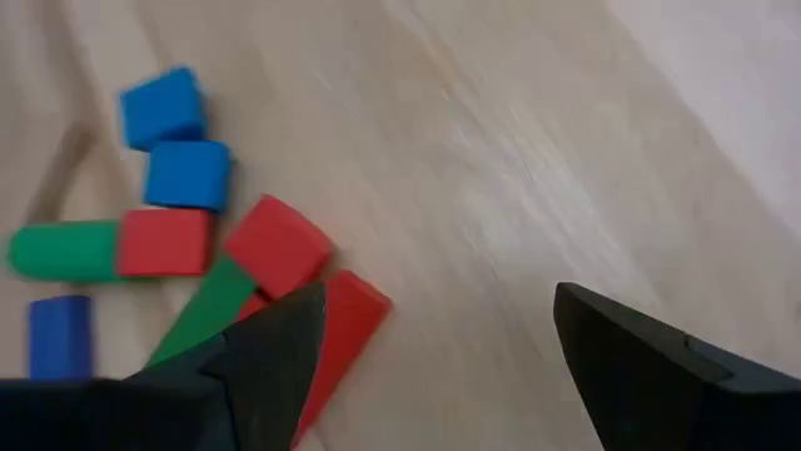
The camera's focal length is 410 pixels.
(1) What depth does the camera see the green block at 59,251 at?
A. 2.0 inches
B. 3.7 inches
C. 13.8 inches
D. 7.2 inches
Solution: D
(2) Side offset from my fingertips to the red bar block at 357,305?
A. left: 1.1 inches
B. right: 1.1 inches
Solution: A
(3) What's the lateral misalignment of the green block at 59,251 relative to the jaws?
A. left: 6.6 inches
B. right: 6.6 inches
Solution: A
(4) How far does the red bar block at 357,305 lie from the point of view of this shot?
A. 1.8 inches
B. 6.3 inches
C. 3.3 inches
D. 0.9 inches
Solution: B
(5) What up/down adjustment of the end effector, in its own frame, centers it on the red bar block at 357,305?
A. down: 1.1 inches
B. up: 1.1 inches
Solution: A
